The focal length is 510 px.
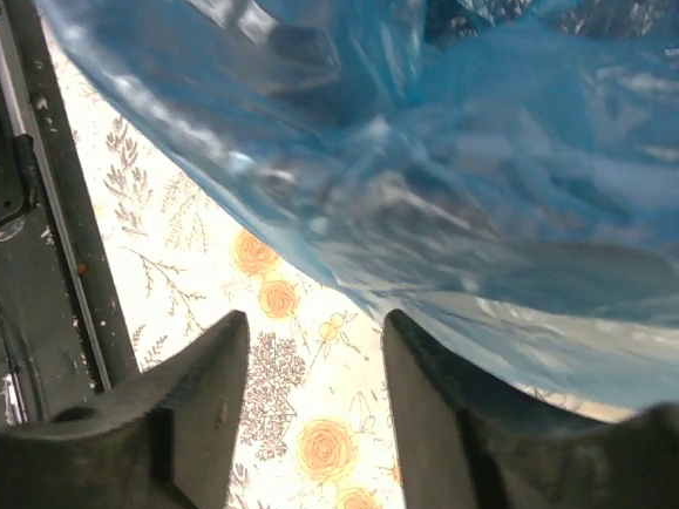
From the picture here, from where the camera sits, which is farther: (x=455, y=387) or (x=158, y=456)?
(x=455, y=387)

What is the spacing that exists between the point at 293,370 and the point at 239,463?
0.072 metres

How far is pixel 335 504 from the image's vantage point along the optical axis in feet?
1.061

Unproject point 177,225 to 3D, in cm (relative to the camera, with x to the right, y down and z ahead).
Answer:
(-12.3, -2.2, 38.1)

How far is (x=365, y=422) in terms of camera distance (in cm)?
33.1

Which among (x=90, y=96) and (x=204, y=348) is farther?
(x=90, y=96)

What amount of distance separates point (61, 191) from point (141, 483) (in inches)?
16.19

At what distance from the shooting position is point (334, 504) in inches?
12.74

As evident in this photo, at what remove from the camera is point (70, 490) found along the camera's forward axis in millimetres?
49

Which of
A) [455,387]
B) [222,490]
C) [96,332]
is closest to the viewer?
[455,387]

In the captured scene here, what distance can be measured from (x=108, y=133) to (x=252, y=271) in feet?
0.575

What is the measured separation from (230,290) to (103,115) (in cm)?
18.9

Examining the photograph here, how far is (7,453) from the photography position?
0.040 m

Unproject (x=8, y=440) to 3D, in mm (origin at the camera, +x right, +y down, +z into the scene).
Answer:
(-27, 15, 40)

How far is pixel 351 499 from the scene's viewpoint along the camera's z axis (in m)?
0.323

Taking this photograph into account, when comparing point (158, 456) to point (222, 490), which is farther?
point (222, 490)

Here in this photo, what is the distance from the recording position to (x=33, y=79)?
1.428 ft

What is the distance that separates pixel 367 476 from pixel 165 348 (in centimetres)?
16.6

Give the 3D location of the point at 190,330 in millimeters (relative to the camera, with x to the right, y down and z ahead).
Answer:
(-108, 55, 363)

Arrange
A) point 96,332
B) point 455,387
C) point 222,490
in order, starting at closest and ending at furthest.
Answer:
point 455,387
point 222,490
point 96,332

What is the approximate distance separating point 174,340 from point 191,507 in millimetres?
296

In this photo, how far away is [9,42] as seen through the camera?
0.446 meters

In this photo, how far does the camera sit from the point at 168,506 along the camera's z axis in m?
0.071
